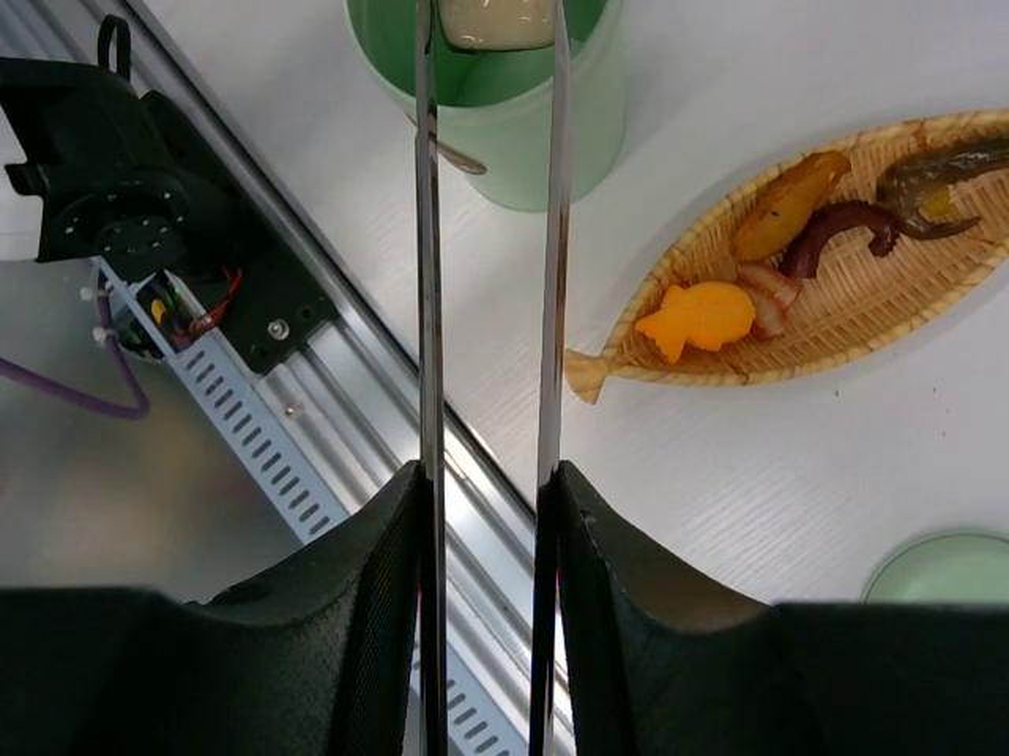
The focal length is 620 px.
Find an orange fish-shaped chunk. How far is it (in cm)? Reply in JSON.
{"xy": [702, 320], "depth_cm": 32.0}
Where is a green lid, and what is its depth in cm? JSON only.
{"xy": [946, 570], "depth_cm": 31.9}
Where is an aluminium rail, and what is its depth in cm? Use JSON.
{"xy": [300, 426], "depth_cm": 40.7}
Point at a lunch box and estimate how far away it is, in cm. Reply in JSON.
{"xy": [505, 134], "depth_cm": 24.7}
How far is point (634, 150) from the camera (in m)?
0.36
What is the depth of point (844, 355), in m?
0.31
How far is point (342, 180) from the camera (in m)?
0.40
